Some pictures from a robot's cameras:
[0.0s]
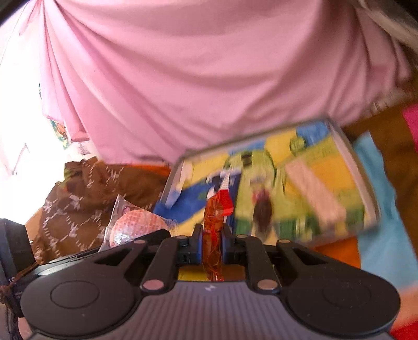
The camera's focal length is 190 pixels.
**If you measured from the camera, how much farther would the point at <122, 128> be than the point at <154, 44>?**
4.5 inches

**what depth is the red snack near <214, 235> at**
4.8 inches

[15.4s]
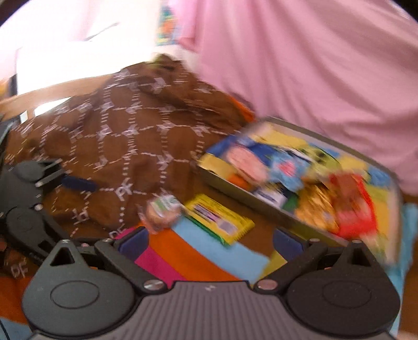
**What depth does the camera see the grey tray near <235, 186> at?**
10.8 inches

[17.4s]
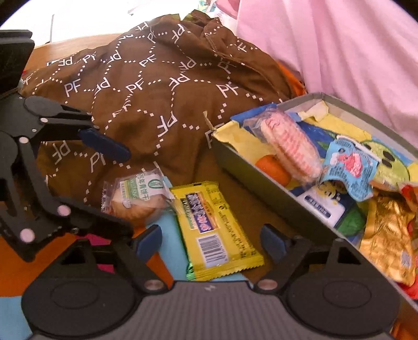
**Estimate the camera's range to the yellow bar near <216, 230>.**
5.6 inches

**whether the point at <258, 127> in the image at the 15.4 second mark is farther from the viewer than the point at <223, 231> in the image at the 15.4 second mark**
Yes

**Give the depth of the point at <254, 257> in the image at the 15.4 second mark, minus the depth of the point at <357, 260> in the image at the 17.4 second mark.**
6.7 inches

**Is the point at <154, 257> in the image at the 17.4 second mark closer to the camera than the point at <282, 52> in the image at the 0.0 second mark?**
Yes

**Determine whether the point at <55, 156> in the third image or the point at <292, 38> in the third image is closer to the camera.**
The point at <55, 156> in the third image

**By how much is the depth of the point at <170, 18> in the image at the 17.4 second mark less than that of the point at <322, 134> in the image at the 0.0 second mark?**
3.1 inches

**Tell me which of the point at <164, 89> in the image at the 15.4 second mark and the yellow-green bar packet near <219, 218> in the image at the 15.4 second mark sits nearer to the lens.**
The yellow-green bar packet near <219, 218> in the image at the 15.4 second mark

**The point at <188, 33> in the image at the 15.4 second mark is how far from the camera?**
19.5 inches

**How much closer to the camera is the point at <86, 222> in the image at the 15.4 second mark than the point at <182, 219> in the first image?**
3.9 inches

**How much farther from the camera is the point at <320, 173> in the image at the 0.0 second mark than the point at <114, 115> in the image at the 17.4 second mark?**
2.6 inches

